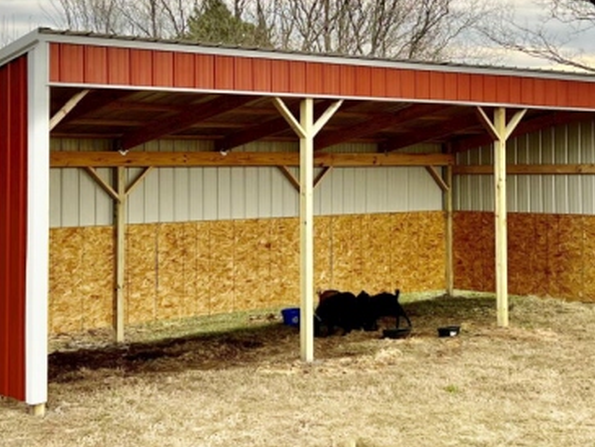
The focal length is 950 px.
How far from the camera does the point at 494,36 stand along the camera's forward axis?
72.9 feet

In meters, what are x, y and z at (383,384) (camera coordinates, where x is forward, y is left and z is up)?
(8.59, -0.77, -1.43)

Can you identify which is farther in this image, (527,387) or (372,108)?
(372,108)

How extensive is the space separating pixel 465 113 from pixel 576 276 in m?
3.16

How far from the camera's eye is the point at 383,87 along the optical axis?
1000 cm

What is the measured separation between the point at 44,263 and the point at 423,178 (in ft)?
29.1

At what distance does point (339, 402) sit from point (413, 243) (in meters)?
7.48

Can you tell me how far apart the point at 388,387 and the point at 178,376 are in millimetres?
2072

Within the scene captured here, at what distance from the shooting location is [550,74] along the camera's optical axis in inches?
466

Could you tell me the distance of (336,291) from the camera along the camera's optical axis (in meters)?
12.8

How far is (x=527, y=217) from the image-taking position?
14.6 metres

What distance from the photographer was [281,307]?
13.6 m

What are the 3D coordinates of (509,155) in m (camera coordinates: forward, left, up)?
(14.82, -3.27, 1.05)

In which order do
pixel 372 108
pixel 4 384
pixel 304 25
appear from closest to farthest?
pixel 4 384, pixel 372 108, pixel 304 25

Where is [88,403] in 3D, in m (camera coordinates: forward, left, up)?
(7.90, 1.74, -1.50)

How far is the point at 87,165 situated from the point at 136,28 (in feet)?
61.8

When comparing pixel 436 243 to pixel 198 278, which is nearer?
pixel 198 278

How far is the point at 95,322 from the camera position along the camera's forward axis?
11.5m

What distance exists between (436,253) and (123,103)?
734 cm

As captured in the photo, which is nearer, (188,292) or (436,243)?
(188,292)

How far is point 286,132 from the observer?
1258 centimetres

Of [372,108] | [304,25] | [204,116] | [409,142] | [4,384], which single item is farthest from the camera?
[304,25]

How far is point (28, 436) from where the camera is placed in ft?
22.4
